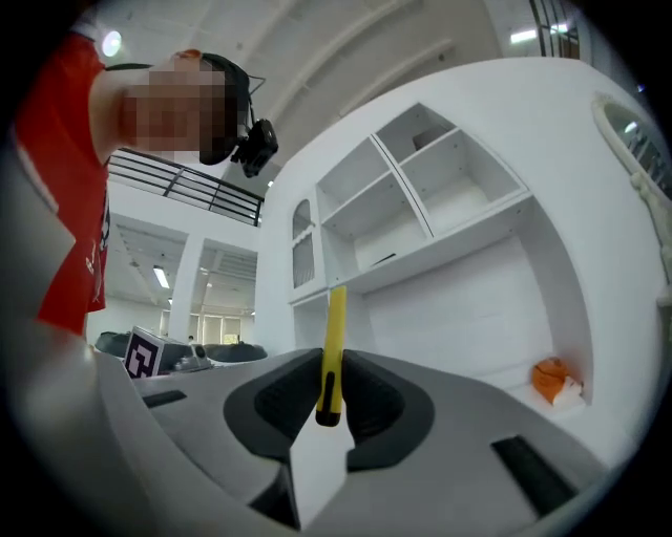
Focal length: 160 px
whats closer to the camera the surface at (248, 349) or the surface at (246, 261)
Answer in a sentence.

Between the surface at (248, 349) and the surface at (246, 261), the lens is nearest to the surface at (248, 349).

Which is nearer in depth, the surface at (318, 205) or the surface at (275, 199)? Answer in a sentence.

Between the surface at (318, 205) and the surface at (275, 199), the one closer to the camera is the surface at (318, 205).

What depth would a depth sensor at the camera report for the surface at (431, 198)? Answer in a sentence.

Looking through the camera, the surface at (431, 198) is about 589 mm away.

In this picture, how far from the camera is the surface at (356, 327)? Answer in a sentence.

From where the picture was taken, the surface at (356, 327) is about 614 mm away.

At what distance from the camera does the surface at (313, 273) appear? Answer in a sentence.

The surface at (313, 273) lies at roughly 668 mm from the camera.

Could you tell me how far apart the surface at (313, 273) and the surface at (318, 205) really are? Reply in plain English.

Straight-line distance, the surface at (313, 273) to the surface at (318, 205): 346 mm.

